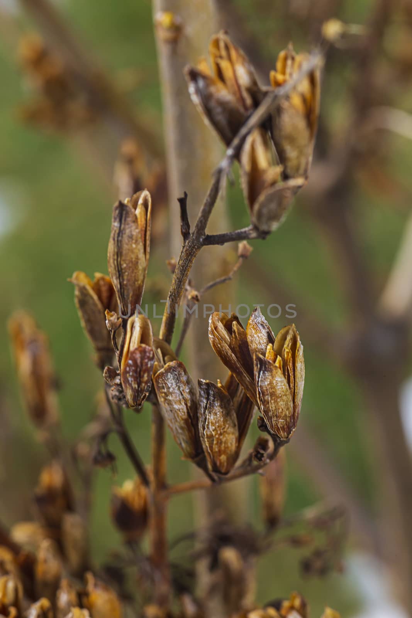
The camera is separated from the brown seed capsule at (295, 114) by 3.6in.
Between point (247, 343) and point (206, 263), the one that lies farther from the camera is point (206, 263).
The camera is separated from point (189, 437) by 3.4in.
Looking through the camera, point (288, 70) is about 3.7in away.
The 3D distance between the brown seed capsule at (295, 114) and point (288, 70) comes to 0.2in.
Going straight from point (247, 343) to point (189, 437) covers 0.5in.
